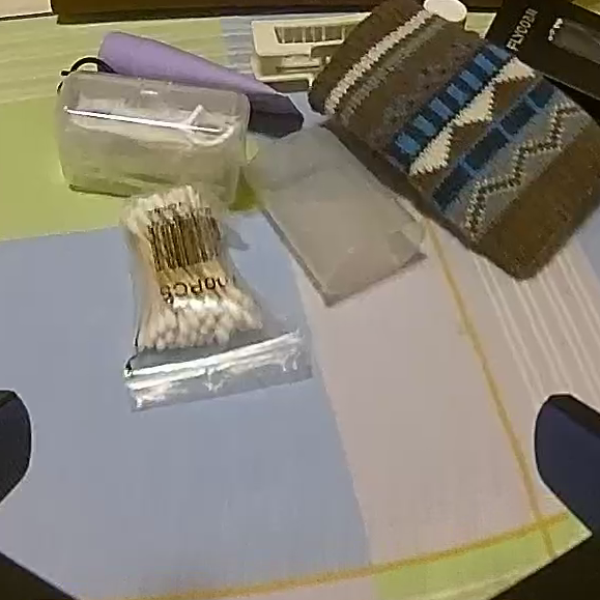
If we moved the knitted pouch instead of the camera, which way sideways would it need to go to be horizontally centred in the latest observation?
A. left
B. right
A.
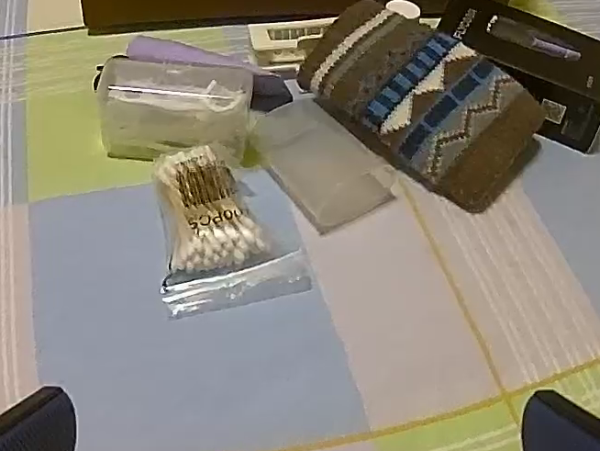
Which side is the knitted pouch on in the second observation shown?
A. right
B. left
A.
